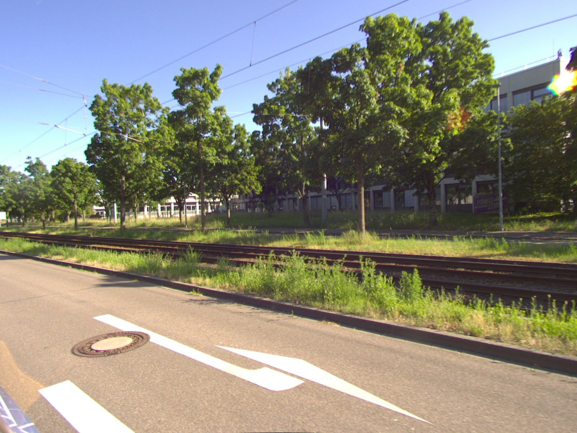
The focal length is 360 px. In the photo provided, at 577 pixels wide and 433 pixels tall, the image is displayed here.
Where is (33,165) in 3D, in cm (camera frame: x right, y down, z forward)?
(-3321, -645, 4625)

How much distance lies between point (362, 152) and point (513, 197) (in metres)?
20.4

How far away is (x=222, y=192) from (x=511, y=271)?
1427 inches

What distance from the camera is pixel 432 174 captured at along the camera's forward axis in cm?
2618

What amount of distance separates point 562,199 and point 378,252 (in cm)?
2419

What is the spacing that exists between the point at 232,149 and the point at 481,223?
19477 mm

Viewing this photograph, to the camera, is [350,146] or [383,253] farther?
[350,146]

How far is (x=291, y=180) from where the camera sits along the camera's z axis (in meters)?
31.8

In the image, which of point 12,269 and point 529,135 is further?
point 529,135

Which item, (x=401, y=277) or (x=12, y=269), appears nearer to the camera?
(x=401, y=277)

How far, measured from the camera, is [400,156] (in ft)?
47.1

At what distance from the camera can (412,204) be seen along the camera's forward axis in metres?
44.3

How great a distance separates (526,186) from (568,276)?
2002 cm

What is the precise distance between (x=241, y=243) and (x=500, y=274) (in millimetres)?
12068

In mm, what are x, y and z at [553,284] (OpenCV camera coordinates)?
(5669, 1401, 7791)

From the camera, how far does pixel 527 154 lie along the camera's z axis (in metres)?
26.5

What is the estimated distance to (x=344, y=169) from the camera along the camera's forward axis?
48.1ft

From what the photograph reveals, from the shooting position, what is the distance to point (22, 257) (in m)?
15.1

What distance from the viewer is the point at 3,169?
203ft

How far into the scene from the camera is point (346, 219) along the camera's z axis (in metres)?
35.3

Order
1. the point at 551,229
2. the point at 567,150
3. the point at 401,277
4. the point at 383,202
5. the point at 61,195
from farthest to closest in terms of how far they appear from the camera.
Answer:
1. the point at 383,202
2. the point at 61,195
3. the point at 567,150
4. the point at 551,229
5. the point at 401,277

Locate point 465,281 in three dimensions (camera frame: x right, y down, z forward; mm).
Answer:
(4007, 1440, 8239)

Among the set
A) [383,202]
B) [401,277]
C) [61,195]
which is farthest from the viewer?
[383,202]
